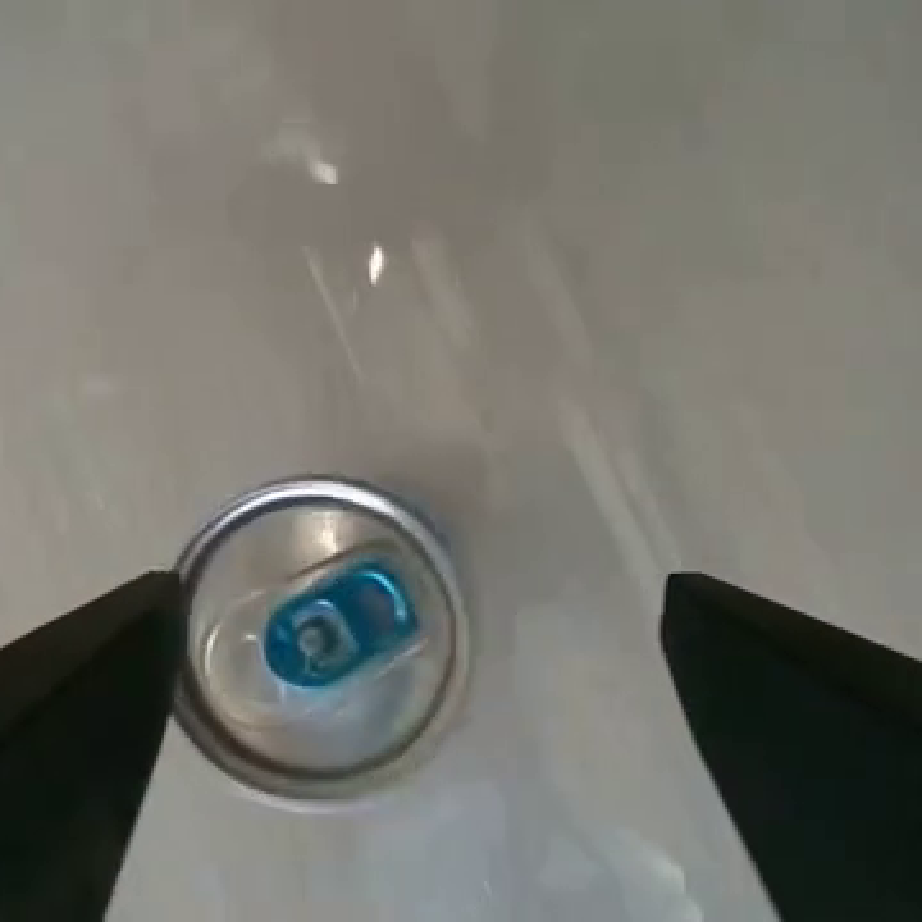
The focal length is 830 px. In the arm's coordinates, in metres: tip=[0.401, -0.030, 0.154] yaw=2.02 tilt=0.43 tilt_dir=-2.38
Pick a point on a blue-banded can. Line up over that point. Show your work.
Blue-banded can: at (293, 738)
Spot straight below the gripper: (461, 559)
Offset right in the picture ~ -0.054 m
Offset up in the picture ~ -0.057 m
Picture right, in the arm's axes = (cos(yaw), sin(yaw)) = (cos(2.02), sin(2.02)) = (-0.434, 0.901)
Picture up, in the arm's axes = (-sin(yaw), cos(yaw)) = (-0.901, -0.434)
Move = offset right * picture right + offset up * picture up = -0.054 * (-0.434, 0.901) + (-0.057) * (-0.901, -0.434) = (0.075, -0.024) m
Goal = tip + move = (0.401, -0.030) + (0.075, -0.024) = (0.476, -0.054) m
Distance to move = sqrt(0.075**2 + (-0.024)**2) = 0.079 m
Lined up already (within 0.02 m)? 0.079 >= 0.02, so no
